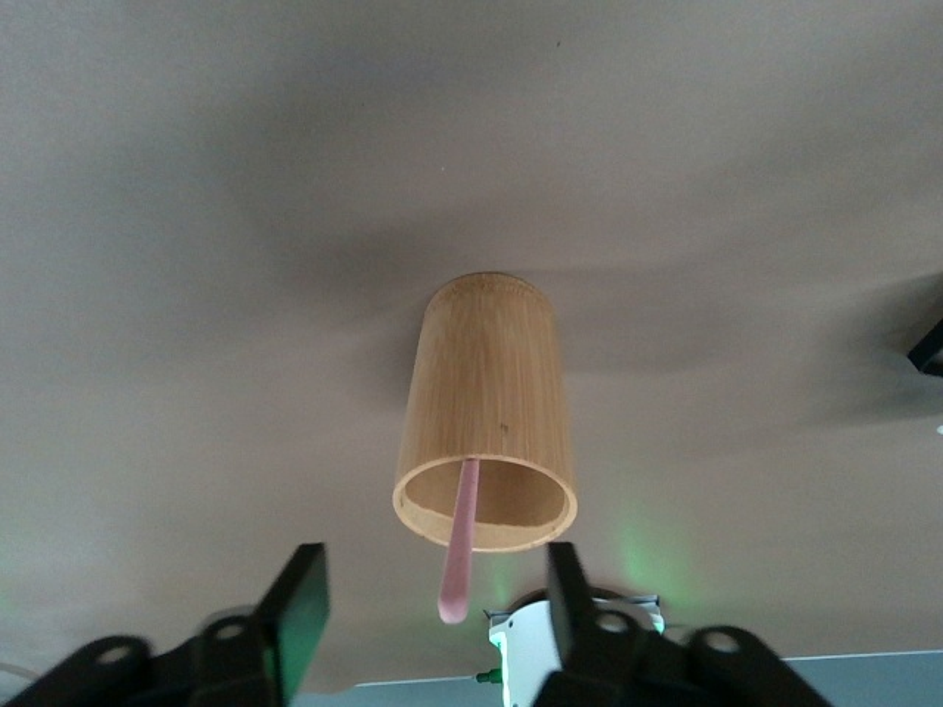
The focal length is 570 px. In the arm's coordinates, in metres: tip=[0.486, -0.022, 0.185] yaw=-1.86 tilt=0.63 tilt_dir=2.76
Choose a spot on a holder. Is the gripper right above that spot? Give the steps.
Holder: at (486, 419)
Where the gripper would land: (473, 226)
Offset right in the image: about 0.011 m
Offset up in the image: about -0.034 m
Image right, in the arm's axes = (cos(yaw), sin(yaw)) = (cos(-1.86), sin(-1.86)) = (-0.285, -0.958)
Image up, in the arm's axes = (-sin(yaw), cos(yaw)) = (0.958, -0.285)
Move = offset right * image right + offset up * image up = 0.011 * (-0.285, -0.958) + (-0.034) * (0.958, -0.285) = (-0.036, -0.001) m
Goal = tip + move = (0.486, -0.022) + (-0.036, -0.001) = (0.450, -0.023) m
Length of the move = sqrt((-0.036)^2 + (-0.001)^2) = 0.036 m
Lined up (within 0.02 m)? 0.036 >= 0.02, so no
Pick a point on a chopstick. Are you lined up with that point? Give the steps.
Chopstick: at (458, 542)
Where the gripper would land: (473, 226)
Offset right in the image: about 0.003 m
Offset up in the image: about -0.025 m
Image right, in the arm's axes = (cos(yaw), sin(yaw)) = (cos(-1.86), sin(-1.86)) = (-0.285, -0.958)
Image up, in the arm's axes = (-sin(yaw), cos(yaw)) = (0.958, -0.285)
Move = offset right * image right + offset up * image up = 0.003 * (-0.285, -0.958) + (-0.025) * (0.958, -0.285) = (-0.025, 0.004) m
Goal = tip + move = (0.486, -0.022) + (-0.025, 0.004) = (0.461, -0.018) m
Length of the move = sqrt((-0.025)^2 + 0.004^2) = 0.025 m
Lined up (within 0.02 m)? 0.025 >= 0.02, so no
